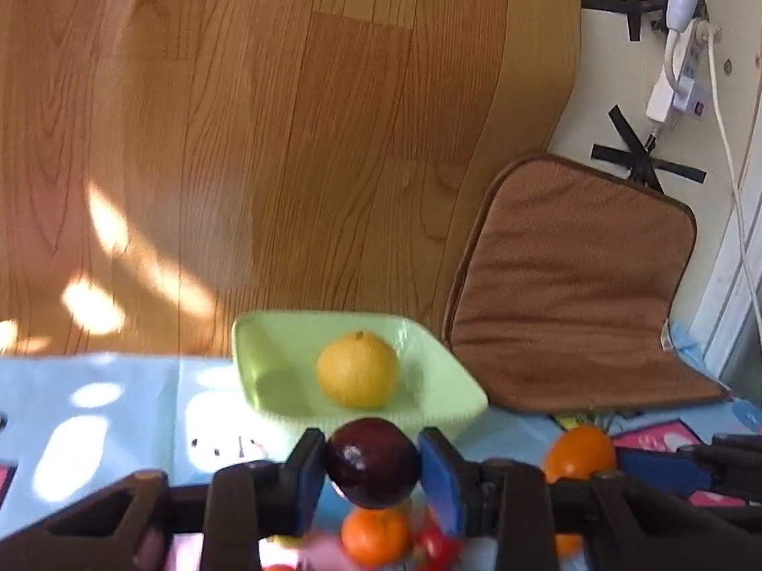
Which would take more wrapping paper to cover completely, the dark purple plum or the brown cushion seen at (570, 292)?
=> The brown cushion.
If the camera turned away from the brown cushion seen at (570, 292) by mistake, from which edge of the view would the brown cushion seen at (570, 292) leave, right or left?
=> Right.
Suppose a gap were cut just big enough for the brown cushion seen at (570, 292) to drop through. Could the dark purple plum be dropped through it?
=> Yes.
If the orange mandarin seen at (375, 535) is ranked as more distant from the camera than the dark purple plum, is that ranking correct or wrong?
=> Correct.
